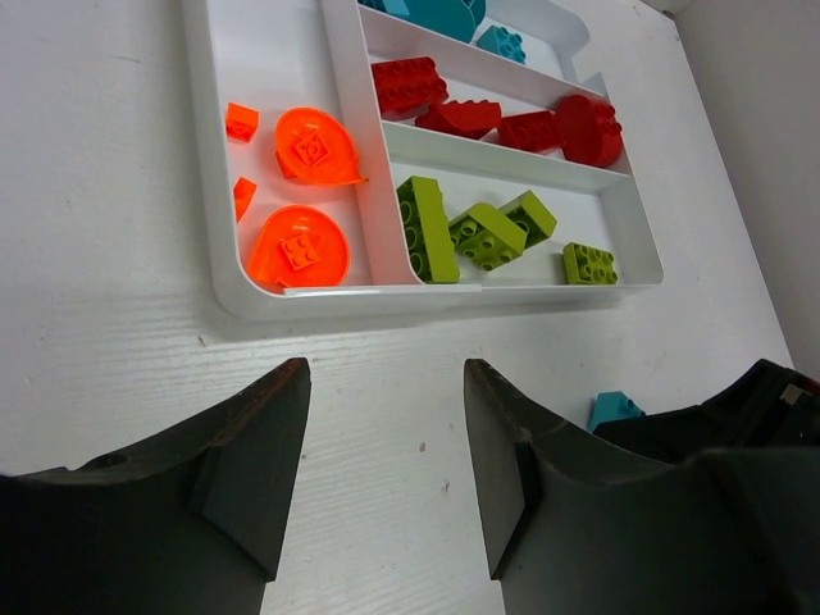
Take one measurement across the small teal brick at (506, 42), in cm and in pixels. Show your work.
Real size ≈ 3.5 cm
Edge pixels: (483, 34), (522, 49)
Apparent size = sqrt((522 - 483)^2 + (49 - 34)^2) = 42 px
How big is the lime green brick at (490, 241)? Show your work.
Real size ≈ 4.5 cm
Edge pixels: (459, 215), (512, 259)
Apparent size = sqrt((512 - 459)^2 + (259 - 215)^2) = 69 px
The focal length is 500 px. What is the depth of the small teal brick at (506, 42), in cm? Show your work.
Distance = focal length * real size / apparent size = 500 * 3.5 / 42 = 41.7 cm
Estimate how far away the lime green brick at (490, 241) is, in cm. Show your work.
Distance = focal length * real size / apparent size = 500 * 4.5 / 69 = 32.6 cm
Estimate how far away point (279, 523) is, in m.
0.116
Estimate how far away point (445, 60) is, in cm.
35.8
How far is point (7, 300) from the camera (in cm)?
19.4
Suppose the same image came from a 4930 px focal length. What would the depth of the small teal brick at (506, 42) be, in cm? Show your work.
Distance = focal length * real size / apparent size = 4930 * 3.5 / 42 = 410.8 cm
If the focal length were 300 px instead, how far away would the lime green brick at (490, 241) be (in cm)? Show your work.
Distance = focal length * real size / apparent size = 300 * 4.5 / 69 = 19.6 cm
